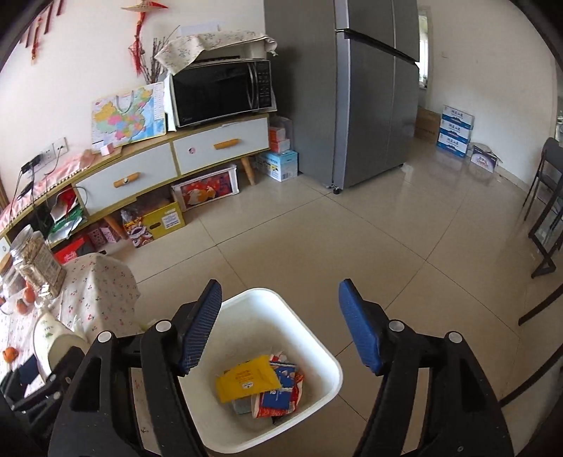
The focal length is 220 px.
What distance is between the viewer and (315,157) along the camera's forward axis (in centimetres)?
108.7

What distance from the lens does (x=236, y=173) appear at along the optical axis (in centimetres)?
112.9

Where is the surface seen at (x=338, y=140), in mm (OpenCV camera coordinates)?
(260, -410, 915)

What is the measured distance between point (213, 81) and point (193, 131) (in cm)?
23.3

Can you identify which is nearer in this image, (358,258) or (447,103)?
(358,258)

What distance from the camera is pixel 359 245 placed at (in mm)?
800

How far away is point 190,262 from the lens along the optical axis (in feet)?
2.519

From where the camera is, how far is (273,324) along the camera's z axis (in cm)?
38.6

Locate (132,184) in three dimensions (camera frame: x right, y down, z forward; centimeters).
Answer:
(-64.1, -19.2, 75.6)

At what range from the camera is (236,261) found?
2.517 ft

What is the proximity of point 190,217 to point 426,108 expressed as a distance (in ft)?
10.037

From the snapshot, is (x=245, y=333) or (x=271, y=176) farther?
(x=271, y=176)

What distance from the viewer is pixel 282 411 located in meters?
0.315

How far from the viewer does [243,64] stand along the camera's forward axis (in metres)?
0.724

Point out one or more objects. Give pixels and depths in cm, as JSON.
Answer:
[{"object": "bin", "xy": [287, 335], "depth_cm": 36.6}, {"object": "fridge", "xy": [373, 91], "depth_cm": 81.1}, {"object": "low cabinet", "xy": [176, 168], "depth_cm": 85.6}, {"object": "yellow snack packet", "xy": [248, 381], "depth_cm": 35.6}]

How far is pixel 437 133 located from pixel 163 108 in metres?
2.743

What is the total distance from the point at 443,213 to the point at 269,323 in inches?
42.77

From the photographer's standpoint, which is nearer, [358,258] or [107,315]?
[107,315]
